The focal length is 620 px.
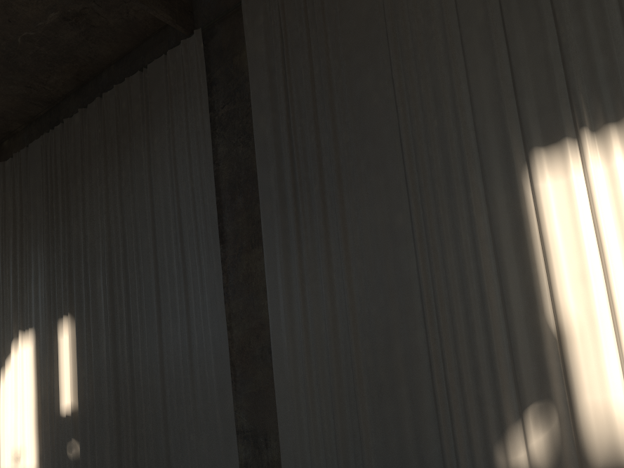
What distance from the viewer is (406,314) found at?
308 inches

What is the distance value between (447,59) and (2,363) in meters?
11.5

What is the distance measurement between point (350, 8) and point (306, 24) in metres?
0.78

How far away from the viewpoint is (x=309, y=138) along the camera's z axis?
938 cm

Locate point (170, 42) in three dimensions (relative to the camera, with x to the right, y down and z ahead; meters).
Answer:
(-2.65, -3.53, 12.25)

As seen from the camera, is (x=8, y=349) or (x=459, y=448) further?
(x=8, y=349)

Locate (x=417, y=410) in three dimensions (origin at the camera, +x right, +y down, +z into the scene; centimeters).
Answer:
(132, 219, 746)

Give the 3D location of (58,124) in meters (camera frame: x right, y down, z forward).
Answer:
(-5.61, -2.38, 14.29)

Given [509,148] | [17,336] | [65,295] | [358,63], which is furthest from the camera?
[17,336]

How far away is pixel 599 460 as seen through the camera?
6.10 meters

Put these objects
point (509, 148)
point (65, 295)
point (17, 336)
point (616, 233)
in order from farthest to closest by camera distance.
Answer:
point (17, 336) → point (65, 295) → point (509, 148) → point (616, 233)

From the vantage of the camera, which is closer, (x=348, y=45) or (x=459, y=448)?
(x=459, y=448)

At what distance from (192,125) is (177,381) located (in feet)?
14.6

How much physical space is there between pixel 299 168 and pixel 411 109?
1927 millimetres

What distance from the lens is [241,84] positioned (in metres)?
10.8

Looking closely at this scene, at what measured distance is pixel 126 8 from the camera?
1188cm

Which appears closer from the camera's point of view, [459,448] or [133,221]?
[459,448]

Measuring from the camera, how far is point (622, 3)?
7021mm

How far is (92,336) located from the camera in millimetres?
11833

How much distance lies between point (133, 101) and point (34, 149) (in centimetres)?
360

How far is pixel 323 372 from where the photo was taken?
332 inches

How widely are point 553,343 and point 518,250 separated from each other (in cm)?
115

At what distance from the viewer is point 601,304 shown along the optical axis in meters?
6.47
